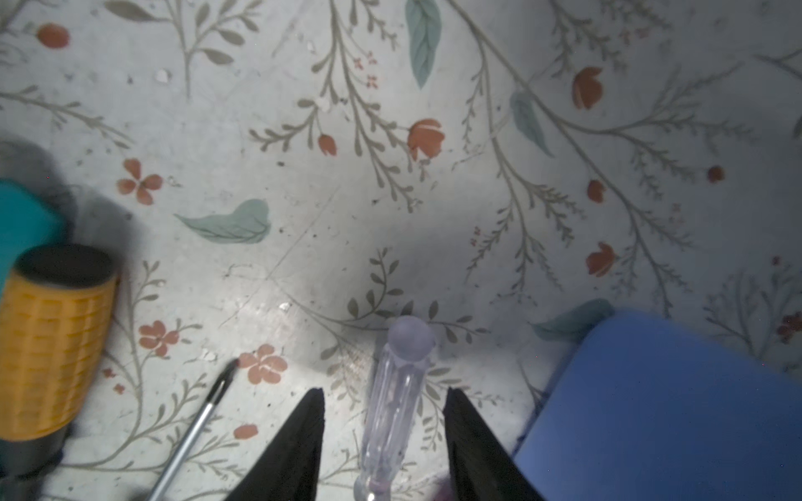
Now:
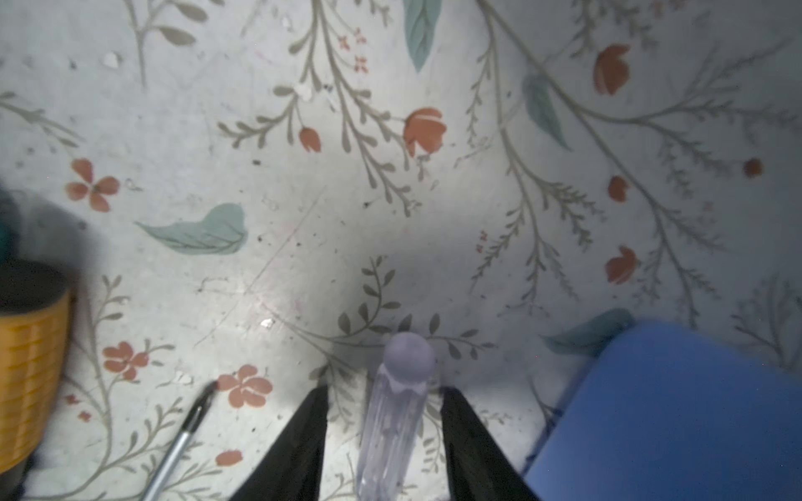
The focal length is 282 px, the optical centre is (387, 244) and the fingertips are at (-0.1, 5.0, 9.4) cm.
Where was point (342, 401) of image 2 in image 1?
[349, 380]
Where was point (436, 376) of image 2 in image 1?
[435, 358]
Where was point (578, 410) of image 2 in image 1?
[564, 392]
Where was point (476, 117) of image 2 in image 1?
[471, 127]
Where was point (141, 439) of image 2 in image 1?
[168, 411]
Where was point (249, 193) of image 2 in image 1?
[273, 190]
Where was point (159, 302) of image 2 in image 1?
[190, 285]
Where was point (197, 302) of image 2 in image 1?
[224, 286]
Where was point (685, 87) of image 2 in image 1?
[652, 103]
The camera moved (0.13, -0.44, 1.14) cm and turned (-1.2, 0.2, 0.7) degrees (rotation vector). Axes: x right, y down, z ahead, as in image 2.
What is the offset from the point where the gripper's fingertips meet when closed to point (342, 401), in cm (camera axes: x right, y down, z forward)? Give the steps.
Same point in image 1: (349, 380)
Lens distortion: small
With the camera's turn undone = (349, 380) rotated by (1.2, -0.2, -0.7) degrees = (350, 373)
Parallax in y = 373 − 401 = -28 px
Pixels from centre = 373 − 244 = 129 px
Depth = (focal length × move down − pixels from centre × move ahead) / parallax = (282 × (-0.44) − 129 × 1.14) / (-28) = (-124.08 − 147.06) / (-28) = -271.14 / (-28) = 9.7 cm
Right of the camera ≈ -1.5 cm
Down from the camera ≈ 5.1 cm
From the fingertips = (right, down, depth) − fingertips = (-1.5, 5.1, 9.7) − (-0.1, 5.0, 9.4) = (-1.4, 0.1, 0.3) cm
If I closed now, would that point be between the fingertips? yes
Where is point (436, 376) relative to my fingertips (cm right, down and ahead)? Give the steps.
Same point in image 1: (435, 358)
Lens distortion: small
With the camera's turn undone = (435, 358) rotated by (1.2, -0.2, -0.7) degrees = (435, 351)
Parallax in y = 351 − 376 = -25 px
Pixels from centre = 351 − 244 = 107 px
Depth = (focal length × move down − pixels from centre × move ahead) / parallax = (282 × (-0.44) − 107 × 1.14) / (-25) = (-124.08 − 121.98) / (-25) = -246.06 / (-25) = 9.8 cm
Right of the camera ≈ 1.7 cm
Down from the camera ≈ 4.3 cm
From the fingertips = (right, down, depth) − fingertips = (1.7, 4.3, 9.8) − (-0.1, 5.0, 9.4) = (1.8, -0.7, 0.4) cm
If I closed now, would that point be between the fingertips? maybe
